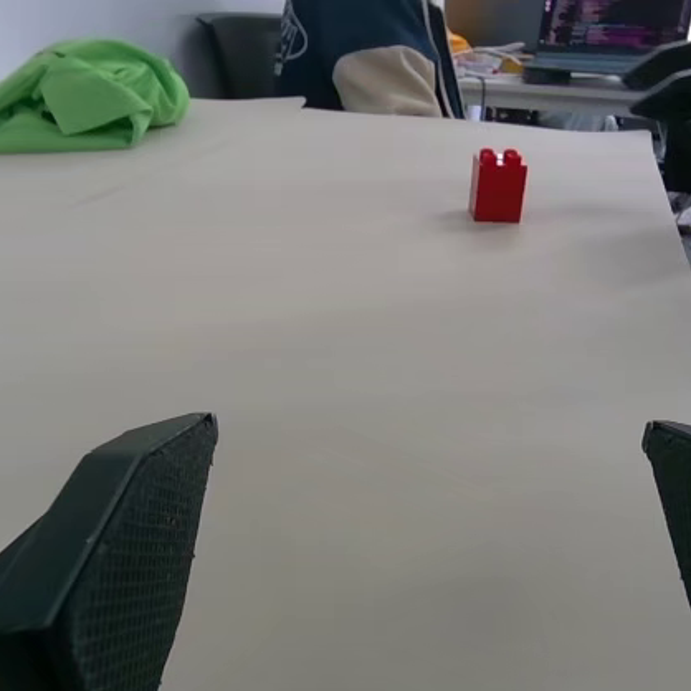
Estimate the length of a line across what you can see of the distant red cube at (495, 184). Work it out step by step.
Actual span: about 3.4 cm
Edge pixels: (471, 183), (524, 186)
Apparent span = sqrt((524 - 471)^2 + (186 - 183)^2) = 53 px
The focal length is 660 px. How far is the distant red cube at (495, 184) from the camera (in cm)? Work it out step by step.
Depth = focal length * actual span / apparent span = 660 * 3.4 / 53 = 42.3 cm
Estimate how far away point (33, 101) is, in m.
0.573
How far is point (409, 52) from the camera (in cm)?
86.5
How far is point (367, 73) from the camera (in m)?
0.865
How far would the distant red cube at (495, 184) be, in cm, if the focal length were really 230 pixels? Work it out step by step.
Depth = focal length * actual span / apparent span = 230 * 3.4 / 53 = 14.8 cm
